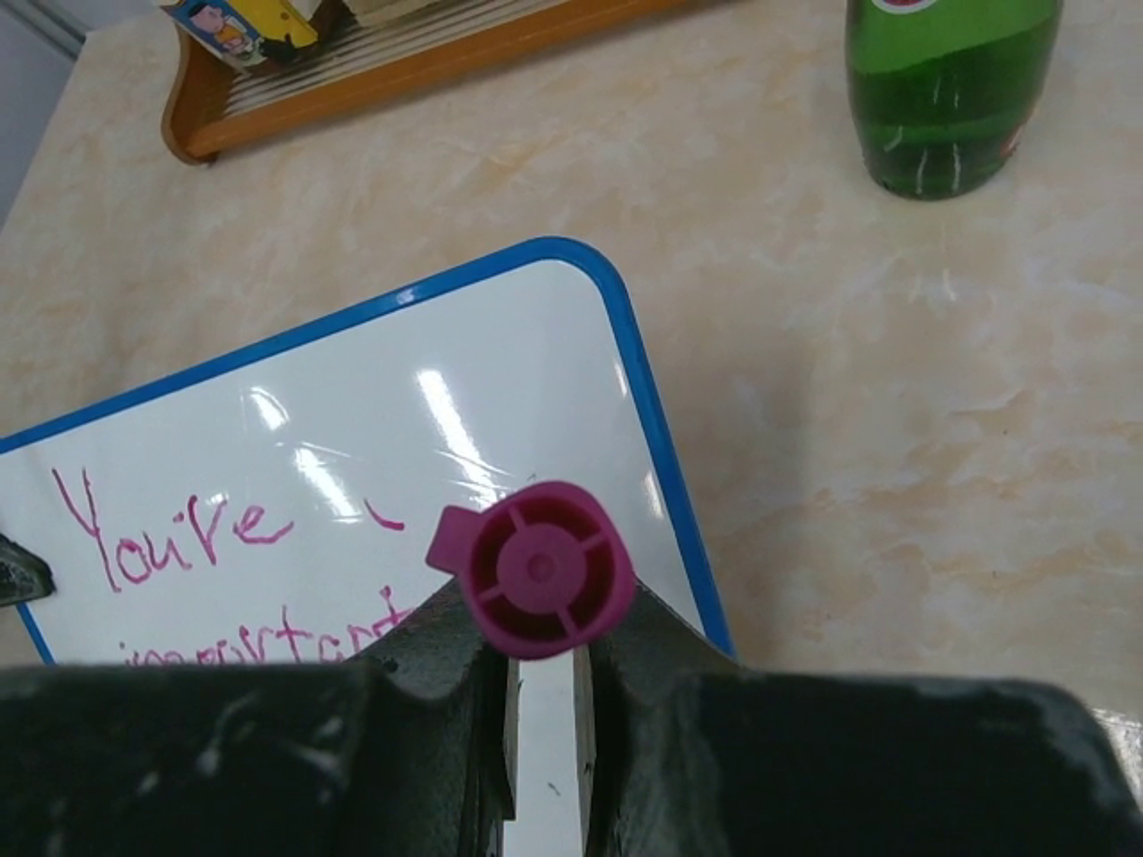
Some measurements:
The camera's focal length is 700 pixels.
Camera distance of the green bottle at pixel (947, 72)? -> 23.6 cm
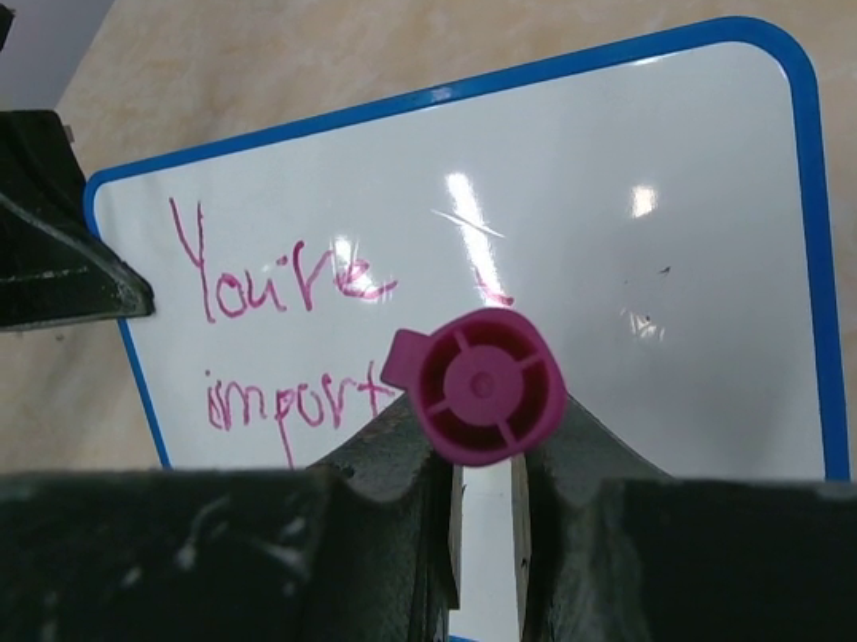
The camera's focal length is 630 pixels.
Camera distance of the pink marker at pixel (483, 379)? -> 7.3 cm
